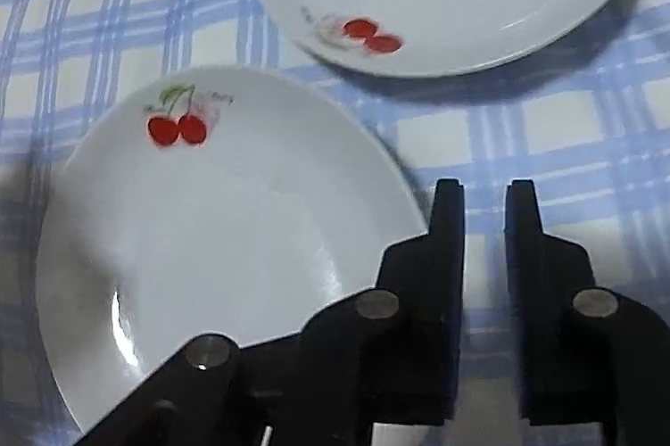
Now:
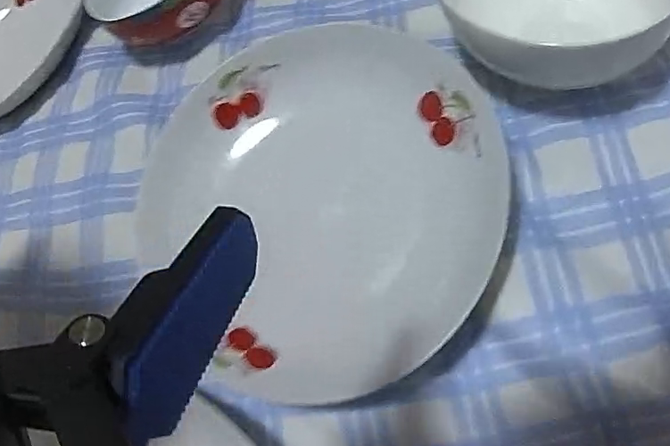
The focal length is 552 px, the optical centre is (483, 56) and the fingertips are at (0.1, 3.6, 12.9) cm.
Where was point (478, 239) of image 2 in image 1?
out of view
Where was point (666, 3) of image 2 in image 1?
out of view
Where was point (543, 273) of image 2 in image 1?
out of view
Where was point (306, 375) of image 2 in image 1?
[435, 54]
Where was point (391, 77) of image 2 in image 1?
out of view
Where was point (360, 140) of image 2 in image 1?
out of view
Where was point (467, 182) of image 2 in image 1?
out of view
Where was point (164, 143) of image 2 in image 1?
out of view
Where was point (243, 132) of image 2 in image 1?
out of view
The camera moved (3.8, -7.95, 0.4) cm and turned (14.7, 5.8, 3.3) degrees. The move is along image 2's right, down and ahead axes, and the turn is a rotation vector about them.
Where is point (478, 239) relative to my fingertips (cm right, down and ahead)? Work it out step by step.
Match in image 1: out of view, so can't triangulate
Estimated depth ≈ 22.6 cm
Right of the camera ≈ -0.2 cm
Down from the camera ≈ 7.8 cm
From the fingertips = (right, down, depth) - fingertips = (-0.2, 7.8, 22.6) - (0.1, 3.6, 12.9) = (-0.3, 4.2, 9.7) cm
Between the fingers? no
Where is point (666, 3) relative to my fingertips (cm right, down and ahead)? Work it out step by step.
Match in image 1: out of view, so can't triangulate
Estimated depth ≈ 27.9 cm
Right of the camera ≈ 9.7 cm
Down from the camera ≈ -2.8 cm
From the fingertips = (right, down, depth) - fingertips = (9.7, -2.8, 27.9) - (0.1, 3.6, 12.9) = (9.6, -6.4, 15.0) cm
Between the fingers? no
